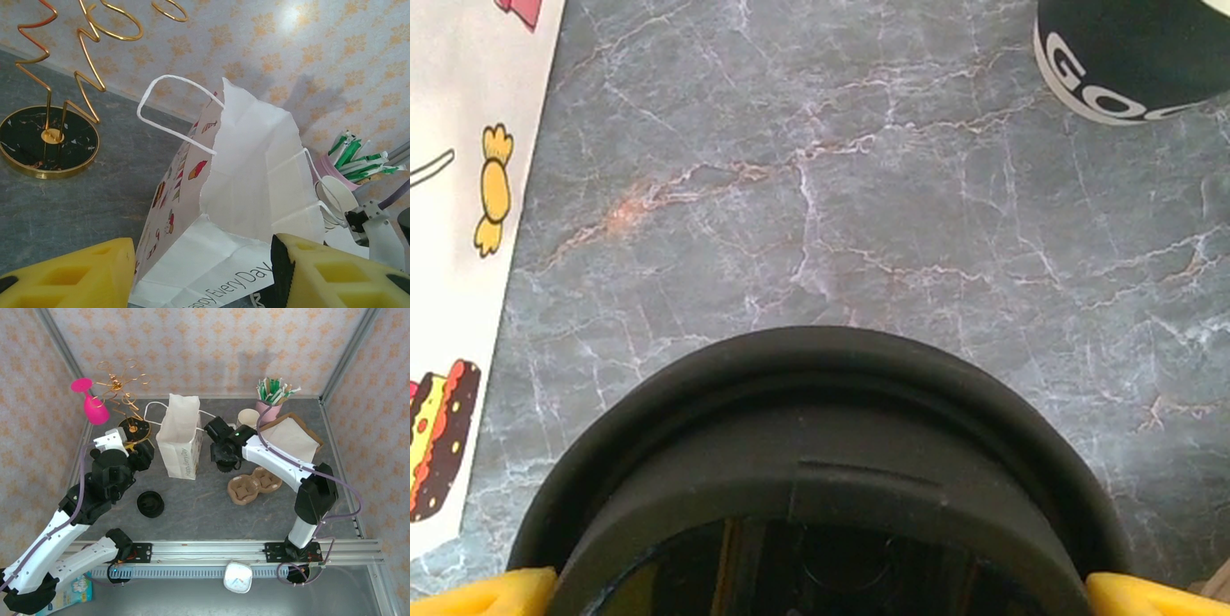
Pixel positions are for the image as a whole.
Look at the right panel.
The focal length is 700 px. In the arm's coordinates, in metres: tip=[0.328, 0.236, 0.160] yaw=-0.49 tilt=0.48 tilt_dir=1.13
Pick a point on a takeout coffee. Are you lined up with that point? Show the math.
Takeout coffee: at (1192, 23)
Going straight down, the gripper lands at: (827, 608)
Gap right in the image ≈ 0.081 m
Gap up in the image ≈ 0.109 m
Image right, in the arm's axes = (cos(yaw), sin(yaw)) = (cos(-0.49), sin(-0.49)) = (0.882, -0.471)
Image up, in the arm's axes = (-sin(yaw), cos(yaw)) = (0.471, 0.882)
Move = gap right × image right + gap up × image up = 0.081 × (0.882, -0.471) + 0.109 × (0.471, 0.882) = (0.123, 0.058) m
Target = tip + move = (0.328, 0.236) + (0.123, 0.058) = (0.451, 0.294) m
Distance to move = √(0.123² + 0.058²) = 0.136 m
Lined up (within 0.02 m)? 0.136 ≥ 0.02, so no
